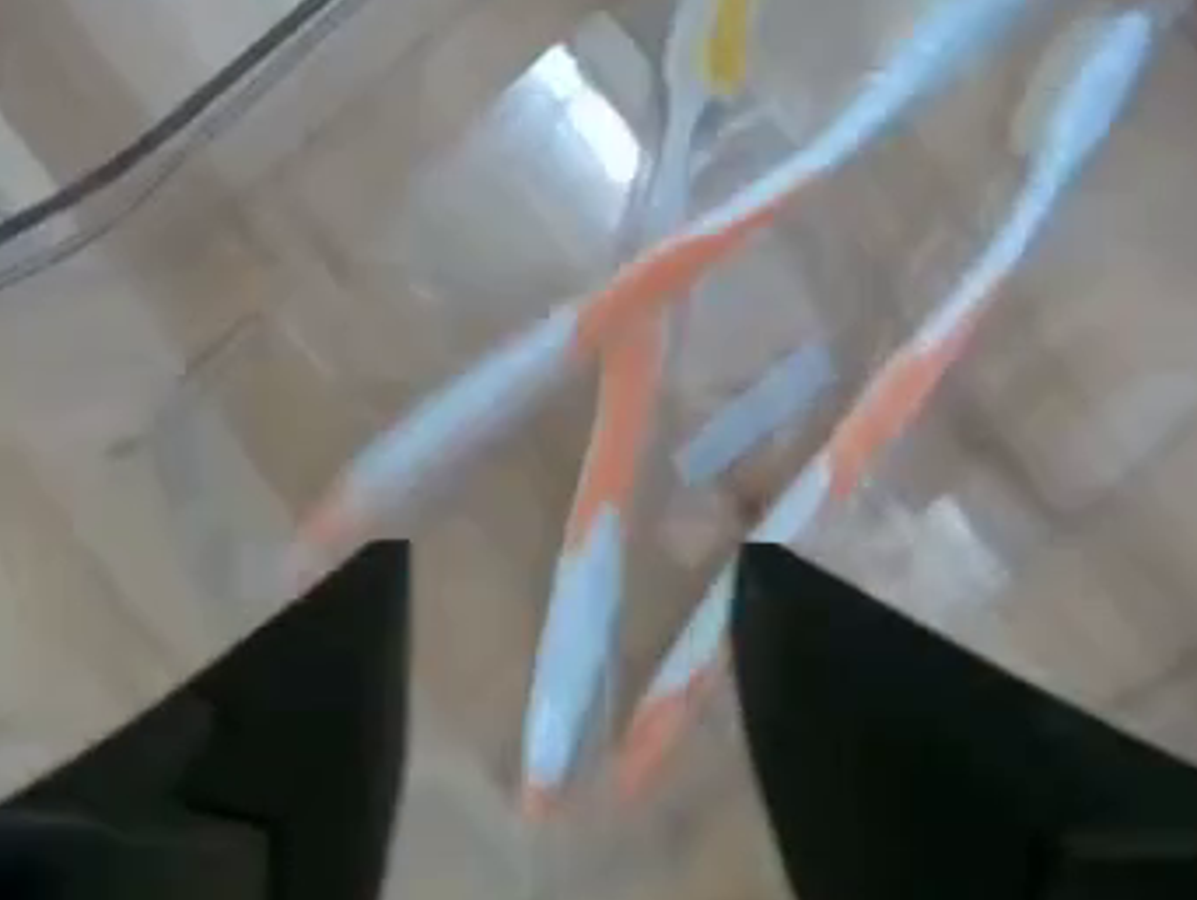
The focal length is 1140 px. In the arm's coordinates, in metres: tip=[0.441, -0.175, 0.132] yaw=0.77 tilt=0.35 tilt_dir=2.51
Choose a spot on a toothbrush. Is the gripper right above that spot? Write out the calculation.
Toothbrush: at (477, 404)
Spot straight below the gripper: (551, 470)
Gap right in the picture ≈ -0.016 m
Gap up in the picture ≈ 0.014 m
Picture right, in the arm's axes = (cos(yaw), sin(yaw)) = (cos(0.77), sin(0.77)) = (0.718, 0.696)
Picture up, in the arm's axes = (-sin(yaw), cos(yaw)) = (-0.696, 0.718)
Move = gap right · picture right + gap up · picture up = -0.016 · (0.718, 0.696) + 0.014 · (-0.696, 0.718) = (-0.021, -0.001) m
Goal = tip + move = (0.441, -0.175) + (-0.021, -0.001) = (0.420, -0.176) m
Length of the move = √((-0.021)² + (-0.001)²) = 0.021 m
Lined up (within 0.02 m)? 0.021 ≥ 0.02, so no
